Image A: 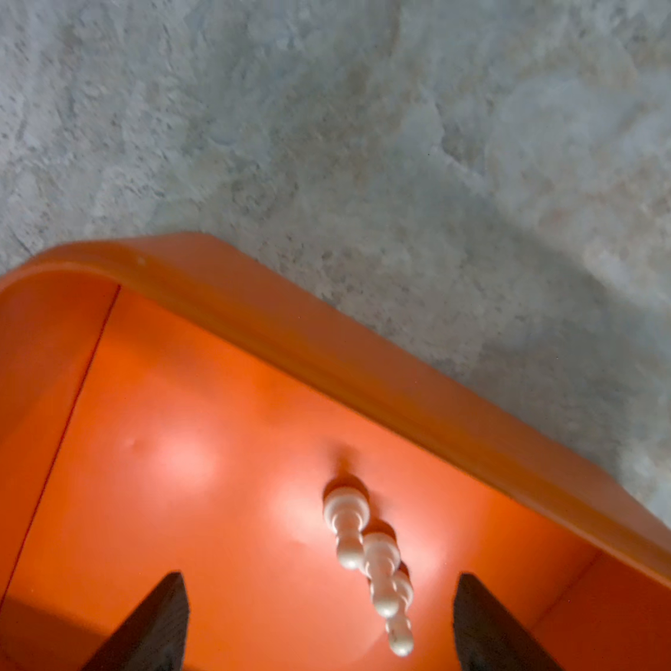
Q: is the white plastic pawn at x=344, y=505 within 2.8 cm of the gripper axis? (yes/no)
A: Yes
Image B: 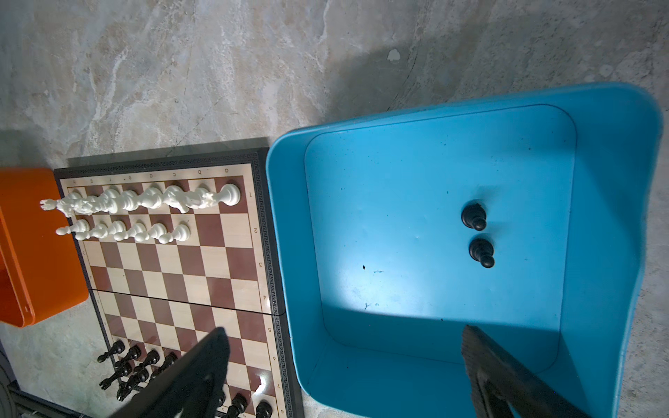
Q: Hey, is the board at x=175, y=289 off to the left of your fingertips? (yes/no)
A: Yes
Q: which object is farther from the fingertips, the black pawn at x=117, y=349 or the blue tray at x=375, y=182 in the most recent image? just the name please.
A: black pawn
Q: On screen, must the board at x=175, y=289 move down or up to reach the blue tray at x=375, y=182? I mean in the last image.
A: up
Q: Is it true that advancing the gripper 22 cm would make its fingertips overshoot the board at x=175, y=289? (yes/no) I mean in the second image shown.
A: Yes
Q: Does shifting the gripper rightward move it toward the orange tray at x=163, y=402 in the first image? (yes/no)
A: No
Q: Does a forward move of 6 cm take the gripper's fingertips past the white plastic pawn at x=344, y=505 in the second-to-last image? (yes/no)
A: Yes
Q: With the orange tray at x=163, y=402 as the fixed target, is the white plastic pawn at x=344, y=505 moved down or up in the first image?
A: up
